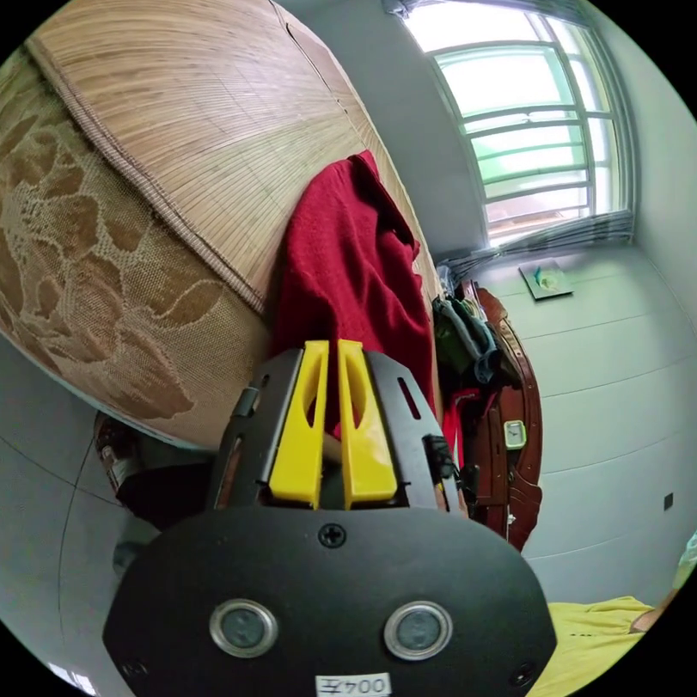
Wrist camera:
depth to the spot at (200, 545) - 0.04 metres
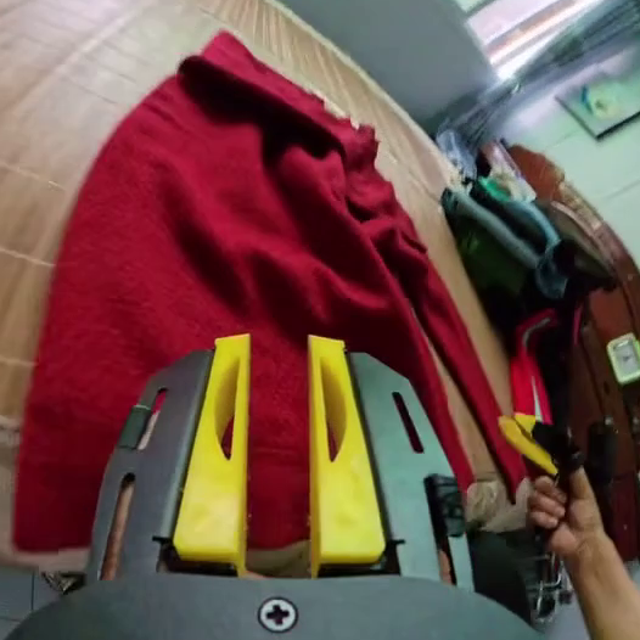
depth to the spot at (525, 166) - 1.90 metres
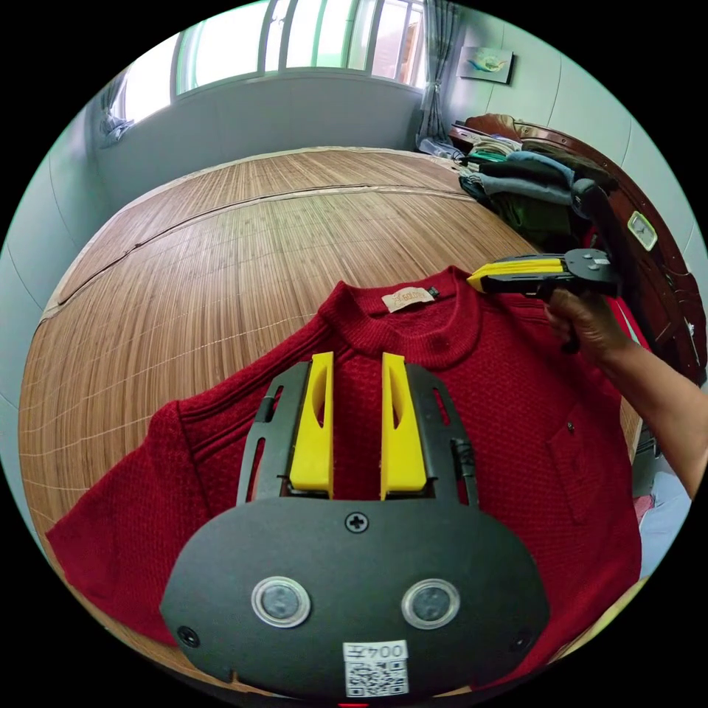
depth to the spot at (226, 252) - 0.23 metres
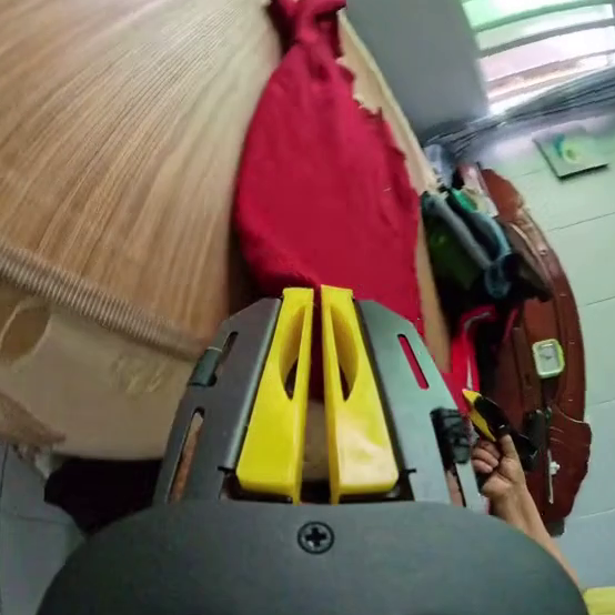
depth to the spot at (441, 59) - 1.50 metres
